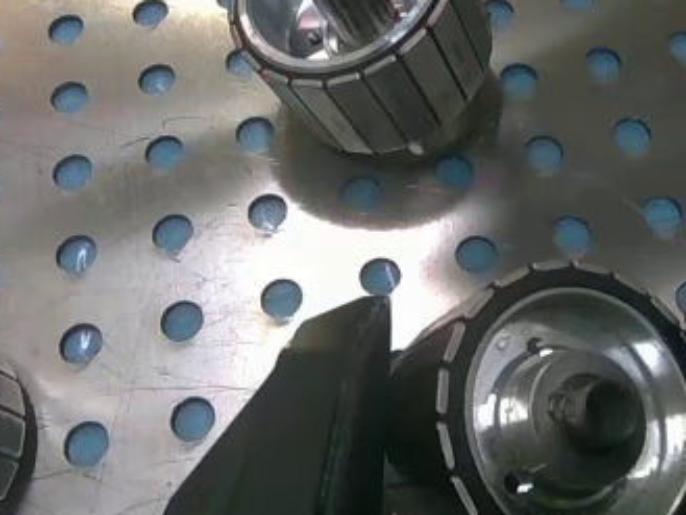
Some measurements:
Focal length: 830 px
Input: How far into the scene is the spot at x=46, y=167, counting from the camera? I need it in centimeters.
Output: The depth is 14.0 centimeters.
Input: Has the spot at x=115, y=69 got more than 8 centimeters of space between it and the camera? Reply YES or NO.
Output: YES
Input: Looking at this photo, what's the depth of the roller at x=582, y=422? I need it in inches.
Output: It's about 3.4 inches away.
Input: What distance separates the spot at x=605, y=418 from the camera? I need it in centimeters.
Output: Somewhere near 8.6 centimeters.
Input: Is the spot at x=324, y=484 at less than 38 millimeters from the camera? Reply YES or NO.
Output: NO
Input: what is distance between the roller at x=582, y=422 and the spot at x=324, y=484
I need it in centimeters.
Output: My estimate is 3.1 centimeters.
